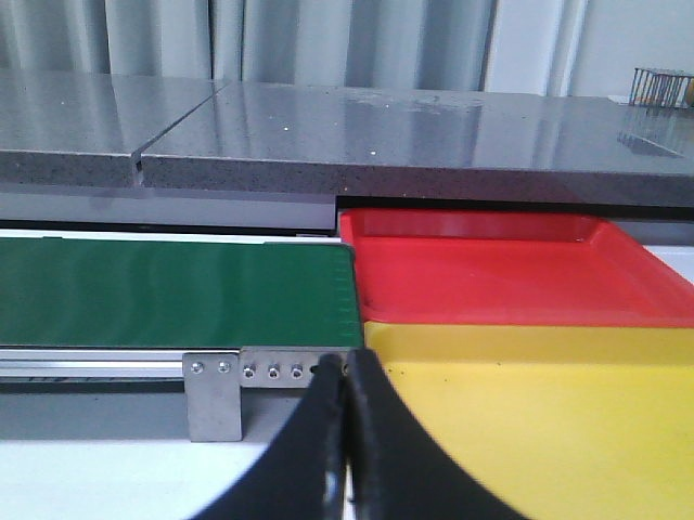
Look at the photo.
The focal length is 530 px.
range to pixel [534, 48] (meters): 1.140
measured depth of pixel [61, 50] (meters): 1.148
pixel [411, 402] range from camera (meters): 0.384
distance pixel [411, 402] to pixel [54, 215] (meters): 0.484
